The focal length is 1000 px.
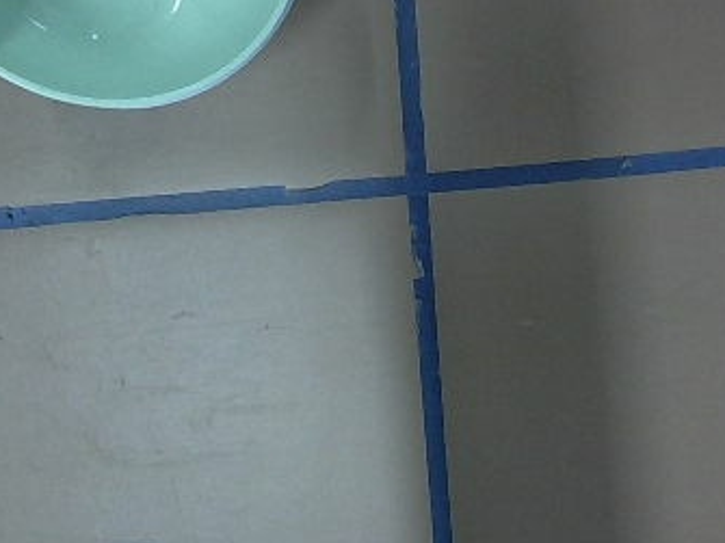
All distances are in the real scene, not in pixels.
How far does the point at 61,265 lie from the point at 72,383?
60 mm

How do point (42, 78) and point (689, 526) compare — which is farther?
point (689, 526)

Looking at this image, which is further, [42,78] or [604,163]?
[604,163]

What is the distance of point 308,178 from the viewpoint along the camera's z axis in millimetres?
485

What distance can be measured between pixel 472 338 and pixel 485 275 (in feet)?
0.106

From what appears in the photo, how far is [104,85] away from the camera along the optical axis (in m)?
0.420

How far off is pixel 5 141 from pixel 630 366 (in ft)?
1.066

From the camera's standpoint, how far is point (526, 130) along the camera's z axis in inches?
18.94

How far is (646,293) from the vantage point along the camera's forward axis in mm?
498

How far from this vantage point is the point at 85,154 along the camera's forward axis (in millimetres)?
481

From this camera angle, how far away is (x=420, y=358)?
1.651 ft

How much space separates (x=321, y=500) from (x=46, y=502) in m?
0.138

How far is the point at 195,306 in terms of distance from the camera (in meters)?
0.496

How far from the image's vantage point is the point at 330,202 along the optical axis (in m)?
0.487

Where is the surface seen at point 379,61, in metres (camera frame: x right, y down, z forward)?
(0.008, -0.100, 0.474)

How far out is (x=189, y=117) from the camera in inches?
18.83

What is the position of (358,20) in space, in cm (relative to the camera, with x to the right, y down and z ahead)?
(-0.2, -11.9, 47.0)

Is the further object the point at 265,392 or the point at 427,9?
the point at 265,392

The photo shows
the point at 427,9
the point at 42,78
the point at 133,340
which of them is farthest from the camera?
the point at 133,340

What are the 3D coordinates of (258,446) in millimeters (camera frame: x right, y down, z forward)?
(-52, 88, 511)

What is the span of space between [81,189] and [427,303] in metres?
0.177

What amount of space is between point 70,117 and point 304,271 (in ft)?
0.439

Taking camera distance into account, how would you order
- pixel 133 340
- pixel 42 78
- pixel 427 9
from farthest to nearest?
pixel 133 340
pixel 427 9
pixel 42 78
